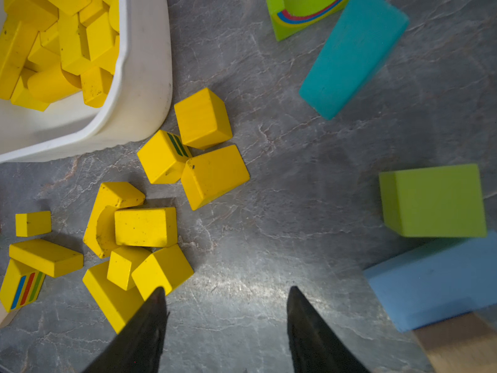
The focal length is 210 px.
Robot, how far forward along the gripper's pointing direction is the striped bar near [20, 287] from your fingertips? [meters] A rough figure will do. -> 0.11 meters.
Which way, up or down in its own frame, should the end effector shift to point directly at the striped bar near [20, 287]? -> Down.
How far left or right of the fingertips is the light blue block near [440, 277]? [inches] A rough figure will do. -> 4 inches to the right.
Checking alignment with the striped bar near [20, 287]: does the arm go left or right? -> Left.
